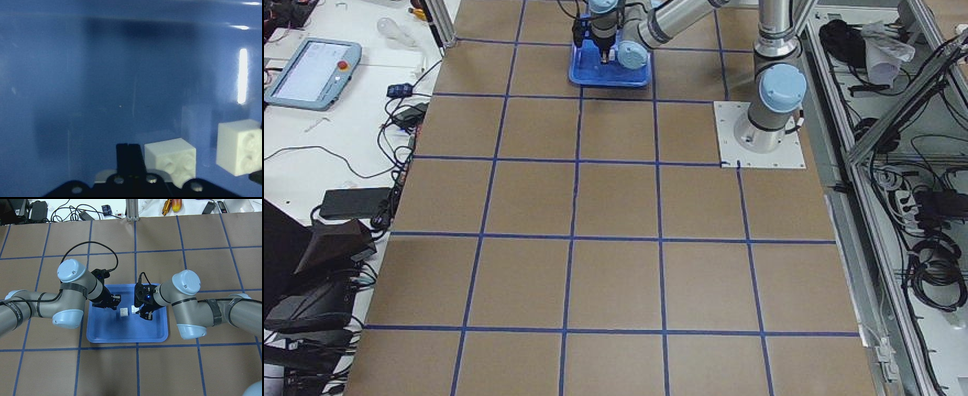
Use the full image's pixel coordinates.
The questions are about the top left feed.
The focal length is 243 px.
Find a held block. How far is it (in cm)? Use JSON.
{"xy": [243, 146], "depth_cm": 17.8}
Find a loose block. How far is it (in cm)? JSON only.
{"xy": [170, 155], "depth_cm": 16.8}
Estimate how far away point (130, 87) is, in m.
0.174
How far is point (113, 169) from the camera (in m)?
0.178
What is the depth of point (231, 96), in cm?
20.2
